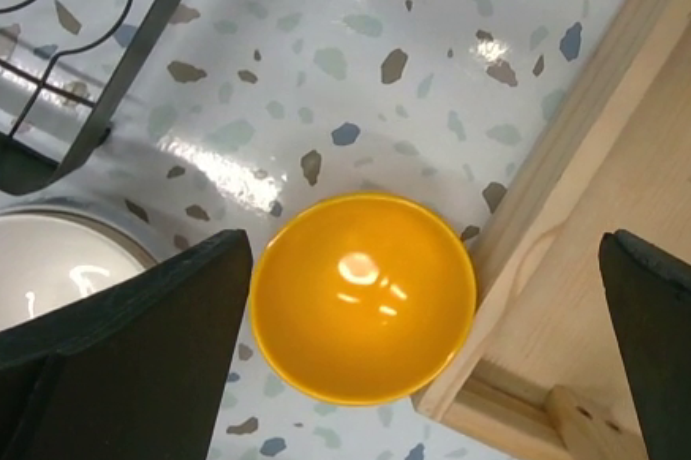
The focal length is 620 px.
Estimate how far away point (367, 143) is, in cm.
34.7
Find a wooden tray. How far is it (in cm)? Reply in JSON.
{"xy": [666, 146], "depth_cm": 37.2}
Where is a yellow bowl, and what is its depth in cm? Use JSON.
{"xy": [361, 301], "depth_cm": 33.9}
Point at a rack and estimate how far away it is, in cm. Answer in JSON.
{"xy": [2, 150], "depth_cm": 29.3}
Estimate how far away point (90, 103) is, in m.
0.309
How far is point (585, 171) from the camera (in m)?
0.315
